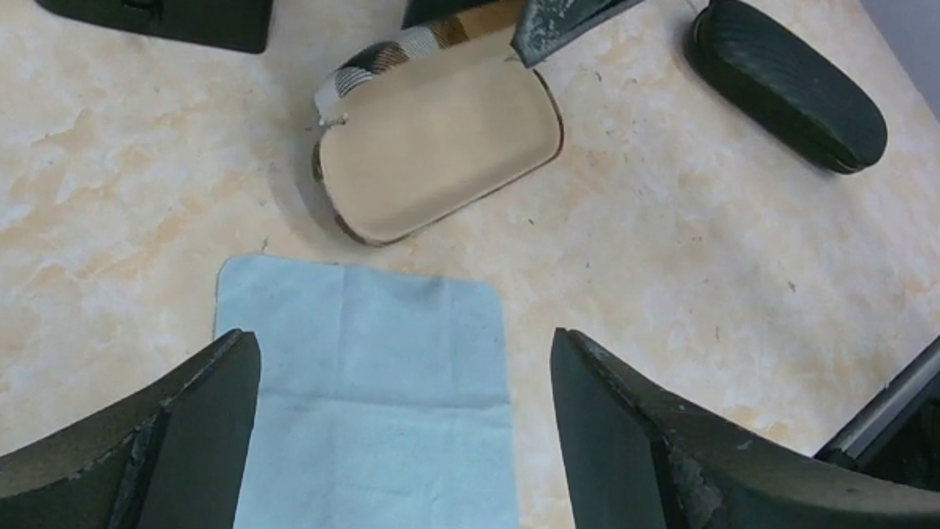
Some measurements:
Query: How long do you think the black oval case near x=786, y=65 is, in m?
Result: approximately 0.162 m
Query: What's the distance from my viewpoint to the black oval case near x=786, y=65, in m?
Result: approximately 0.454 m
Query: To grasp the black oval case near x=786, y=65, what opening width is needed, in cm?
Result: approximately 6.1 cm
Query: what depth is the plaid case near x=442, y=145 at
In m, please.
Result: approximately 0.353 m
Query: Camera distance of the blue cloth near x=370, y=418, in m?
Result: approximately 0.297 m
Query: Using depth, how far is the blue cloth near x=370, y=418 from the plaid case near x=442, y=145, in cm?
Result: approximately 14.3 cm
